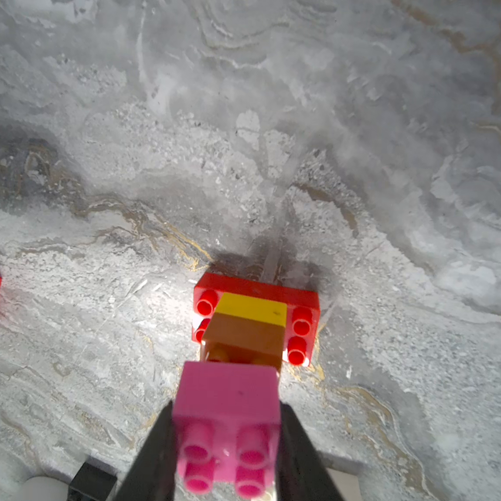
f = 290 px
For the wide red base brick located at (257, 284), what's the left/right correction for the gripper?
1.4 cm right
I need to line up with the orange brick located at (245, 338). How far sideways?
0.6 cm right
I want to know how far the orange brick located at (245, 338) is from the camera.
~12.3 cm
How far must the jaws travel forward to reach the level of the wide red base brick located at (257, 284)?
~7.3 cm
